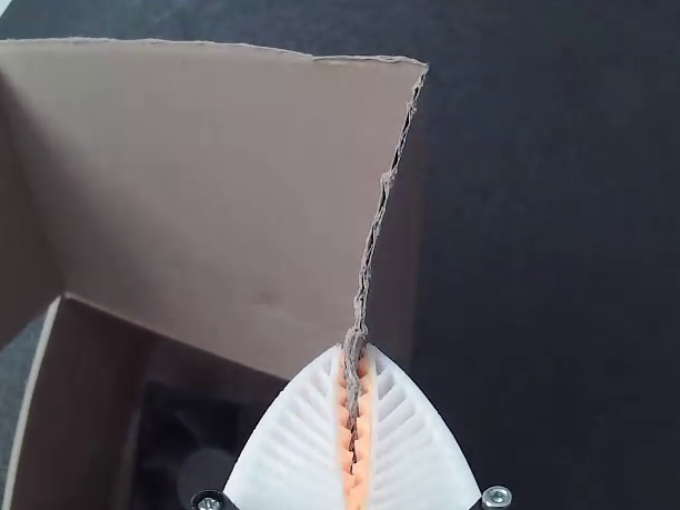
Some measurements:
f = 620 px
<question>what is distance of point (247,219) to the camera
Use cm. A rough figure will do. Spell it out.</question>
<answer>eighteen centimetres</answer>
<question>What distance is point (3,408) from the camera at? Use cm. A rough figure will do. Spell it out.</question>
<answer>thirty-six centimetres</answer>
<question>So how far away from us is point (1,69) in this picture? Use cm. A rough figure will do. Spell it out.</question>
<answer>eighteen centimetres</answer>
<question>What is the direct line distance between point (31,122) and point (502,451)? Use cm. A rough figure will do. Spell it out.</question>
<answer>twenty-five centimetres</answer>
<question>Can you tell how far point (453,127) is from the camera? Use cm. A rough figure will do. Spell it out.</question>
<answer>thirty-four centimetres</answer>
